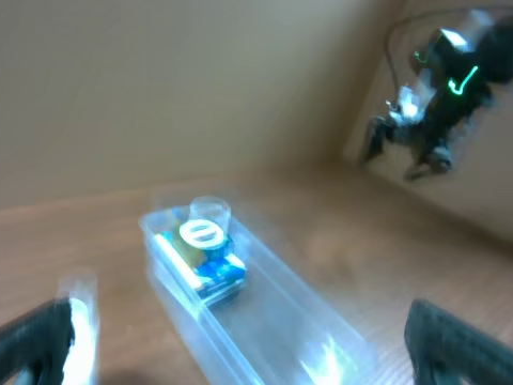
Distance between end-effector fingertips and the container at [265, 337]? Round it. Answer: Around 38 centimetres
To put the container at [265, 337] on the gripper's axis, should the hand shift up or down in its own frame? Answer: Down
